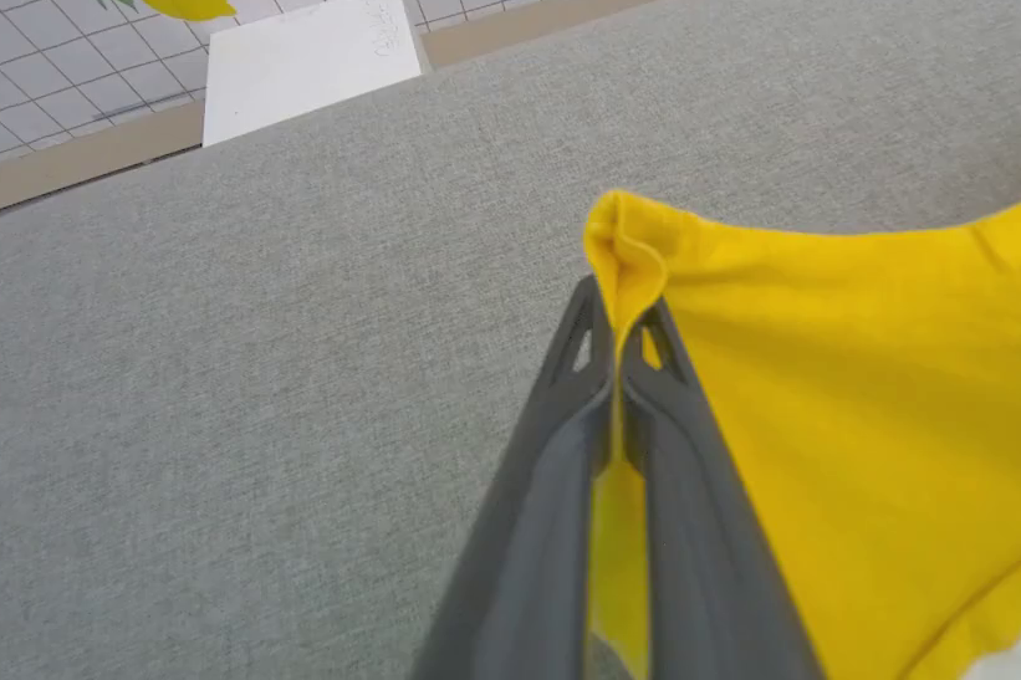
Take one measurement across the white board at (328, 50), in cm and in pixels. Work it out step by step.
Actual size ≈ 22.0 cm
Endpoints: (206, 91), (410, 23)
Size in pixels = √((410 - 206)² + (91 - 23)²) = 215 px
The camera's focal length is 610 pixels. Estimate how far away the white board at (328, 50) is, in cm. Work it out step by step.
Distance from the camera = focal length × actual size / size in pixels = 610 × 22.0 / 215 = 62.4 cm
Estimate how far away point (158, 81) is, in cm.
68.3
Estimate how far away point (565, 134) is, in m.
0.223
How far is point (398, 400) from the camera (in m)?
0.166
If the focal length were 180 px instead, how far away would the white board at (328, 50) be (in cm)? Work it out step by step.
Distance from the camera = focal length × actual size / size in pixels = 180 × 22.0 / 215 = 18.4 cm
